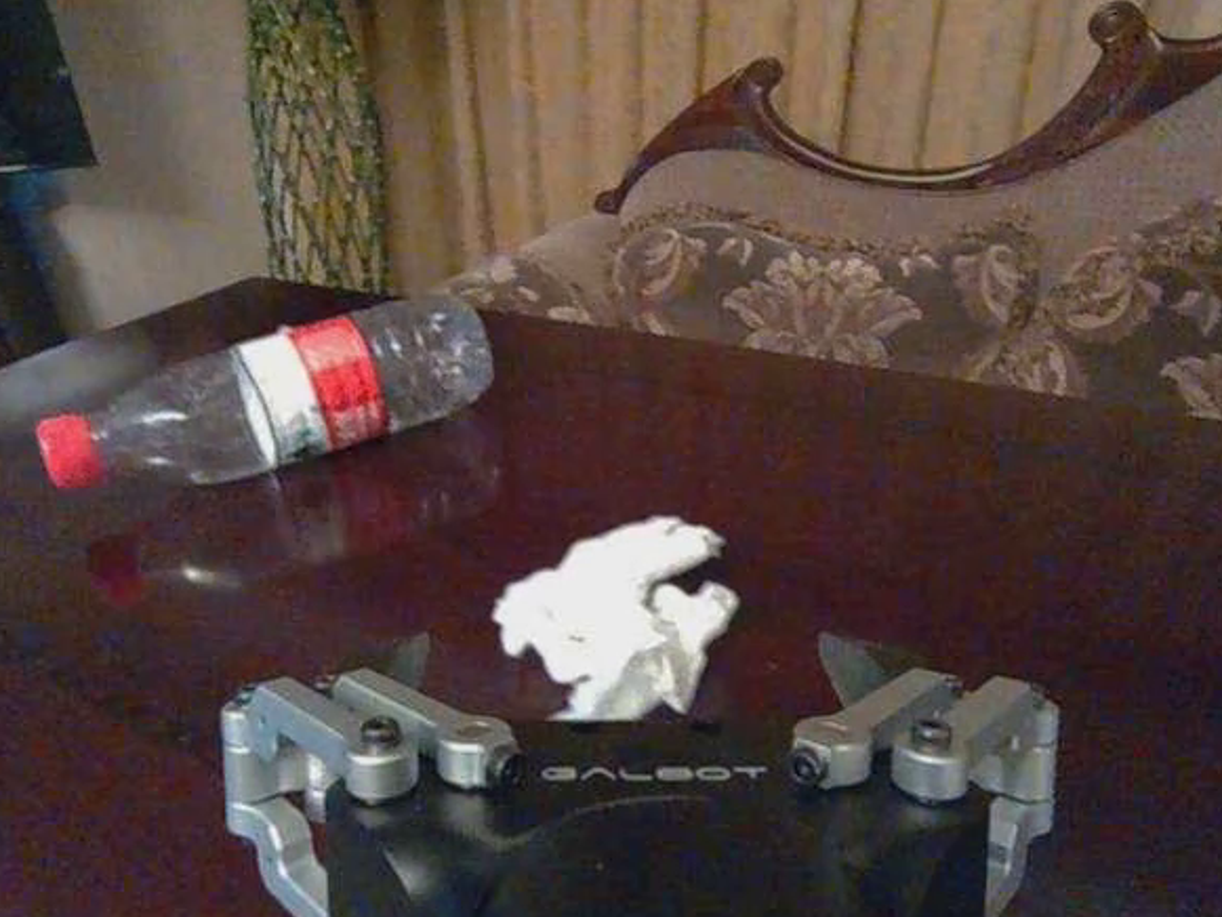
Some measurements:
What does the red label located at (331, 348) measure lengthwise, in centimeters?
5.9 cm end to end.
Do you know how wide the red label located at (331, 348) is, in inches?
I'd say 1.2 in.
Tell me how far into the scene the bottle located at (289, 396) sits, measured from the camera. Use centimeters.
37.6 cm from the camera.
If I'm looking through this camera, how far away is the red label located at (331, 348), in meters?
It's roughly 0.386 m from the lens.
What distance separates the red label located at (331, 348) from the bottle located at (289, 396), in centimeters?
About 3.0 cm, straight-line.
